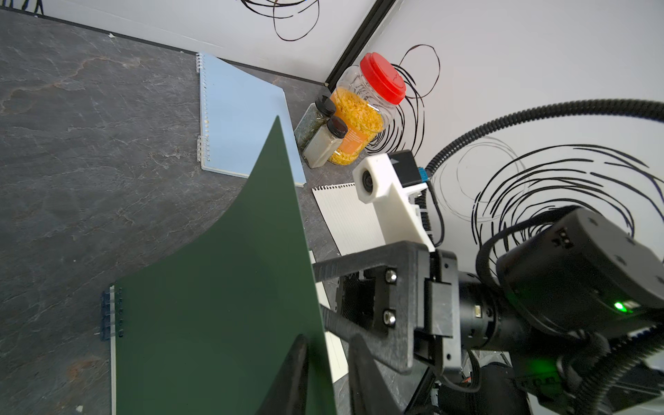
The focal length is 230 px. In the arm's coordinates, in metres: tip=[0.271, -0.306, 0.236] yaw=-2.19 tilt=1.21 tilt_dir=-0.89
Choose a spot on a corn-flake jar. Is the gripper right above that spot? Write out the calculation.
Corn-flake jar: at (367, 95)
Where the gripper would land: (204, 376)
Offset right in the picture ≈ 0.134 m
Offset up in the picture ≈ 0.418 m
Picture right, in the arm's axes = (cos(yaw), sin(yaw)) = (cos(-2.19), sin(-2.19)) = (-0.580, -0.814)
Picture up, in the arm's axes = (-sin(yaw), cos(yaw)) = (0.814, -0.580)
Move = offset right × picture right + offset up × picture up = 0.134 × (-0.580, -0.814) + 0.418 × (0.814, -0.580) = (0.263, -0.352) m
Goal = tip + move = (0.271, -0.306) + (0.263, -0.352) = (0.534, -0.658) m
Length of the move = √(0.263² + (-0.352)²) = 0.439 m
Lined up (within 0.02 m)? 0.439 ≥ 0.02, so no
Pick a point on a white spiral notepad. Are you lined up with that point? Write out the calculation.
White spiral notepad: at (351, 219)
Where the gripper would land: (204, 376)
Offset right in the picture ≈ 0.218 m
Offset up in the picture ≈ 0.272 m
Picture right, in the arm's axes = (cos(yaw), sin(yaw)) = (cos(-2.19), sin(-2.19)) = (-0.580, -0.814)
Picture up, in the arm's axes = (-sin(yaw), cos(yaw)) = (0.814, -0.580)
Move = offset right × picture right + offset up × picture up = 0.218 × (-0.580, -0.814) + 0.272 × (0.814, -0.580) = (0.095, -0.335) m
Goal = tip + move = (0.271, -0.306) + (0.095, -0.335) = (0.366, -0.641) m
Length of the move = √(0.095² + (-0.335)²) = 0.348 m
Lined up (within 0.02 m)? 0.348 ≥ 0.02, so no
